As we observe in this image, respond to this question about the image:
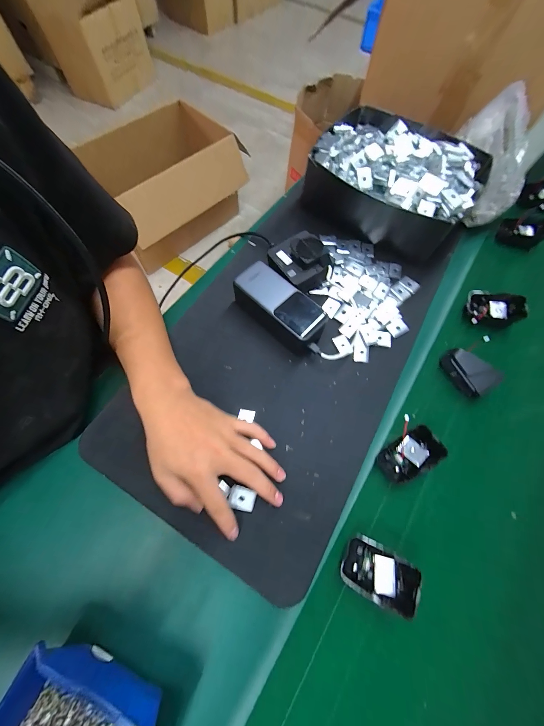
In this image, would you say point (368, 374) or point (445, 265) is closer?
point (368, 374)

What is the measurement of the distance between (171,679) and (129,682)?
0.037 meters

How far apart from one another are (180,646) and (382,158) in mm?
647

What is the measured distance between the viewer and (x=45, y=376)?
0.237m

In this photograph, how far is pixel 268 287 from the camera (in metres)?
0.341

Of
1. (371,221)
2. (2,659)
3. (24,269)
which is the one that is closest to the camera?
(24,269)

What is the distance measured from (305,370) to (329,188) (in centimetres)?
28.8

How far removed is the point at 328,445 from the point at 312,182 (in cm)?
40.3

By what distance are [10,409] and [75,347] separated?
73 mm

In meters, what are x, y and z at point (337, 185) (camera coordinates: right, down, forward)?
(0.098, -0.267, 0.393)

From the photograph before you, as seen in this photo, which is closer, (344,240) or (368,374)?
(368,374)

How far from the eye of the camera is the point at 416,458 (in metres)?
0.309

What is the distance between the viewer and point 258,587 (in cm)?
26.0

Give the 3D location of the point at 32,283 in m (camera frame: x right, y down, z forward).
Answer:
(-0.183, -0.061, 0.200)

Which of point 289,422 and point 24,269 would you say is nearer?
point 24,269

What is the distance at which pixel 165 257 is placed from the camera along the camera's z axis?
1395mm

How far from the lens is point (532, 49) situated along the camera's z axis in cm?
42.9

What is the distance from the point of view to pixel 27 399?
0.234 m

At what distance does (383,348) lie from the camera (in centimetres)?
36.9

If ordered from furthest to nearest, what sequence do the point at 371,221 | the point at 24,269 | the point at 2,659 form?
the point at 371,221 > the point at 2,659 > the point at 24,269

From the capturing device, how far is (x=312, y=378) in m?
0.348

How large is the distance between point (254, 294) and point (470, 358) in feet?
0.946

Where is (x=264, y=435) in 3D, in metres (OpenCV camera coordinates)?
(-0.009, 0.084, 0.304)
